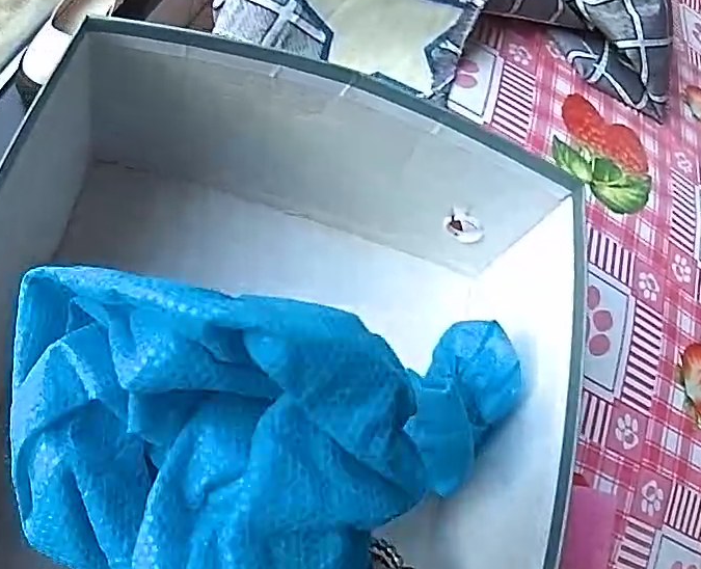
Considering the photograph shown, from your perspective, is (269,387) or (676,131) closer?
(269,387)

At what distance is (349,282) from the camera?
302 millimetres

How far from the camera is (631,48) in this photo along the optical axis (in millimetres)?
402

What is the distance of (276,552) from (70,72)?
0.192 meters

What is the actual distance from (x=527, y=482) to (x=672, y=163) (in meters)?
0.321

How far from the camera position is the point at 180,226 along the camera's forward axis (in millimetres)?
286

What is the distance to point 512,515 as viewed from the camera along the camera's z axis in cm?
21.3

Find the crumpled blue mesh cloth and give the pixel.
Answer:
(213,475)

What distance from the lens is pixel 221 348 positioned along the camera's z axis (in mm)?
78

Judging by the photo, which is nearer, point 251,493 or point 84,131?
point 251,493

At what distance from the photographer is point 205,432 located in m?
0.079

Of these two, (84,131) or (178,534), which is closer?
(178,534)

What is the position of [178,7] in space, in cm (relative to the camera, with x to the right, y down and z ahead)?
(-21.4, -37.7, 77.8)

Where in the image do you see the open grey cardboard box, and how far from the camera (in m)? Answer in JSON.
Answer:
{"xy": [316, 90], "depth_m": 0.237}

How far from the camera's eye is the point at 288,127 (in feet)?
0.838

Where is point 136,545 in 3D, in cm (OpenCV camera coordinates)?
(-2.7, 3.4, 7.4)

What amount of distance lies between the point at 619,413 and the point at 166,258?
25.4 cm

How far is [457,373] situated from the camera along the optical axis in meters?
0.249

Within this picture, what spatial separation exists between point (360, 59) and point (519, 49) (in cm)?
13.1
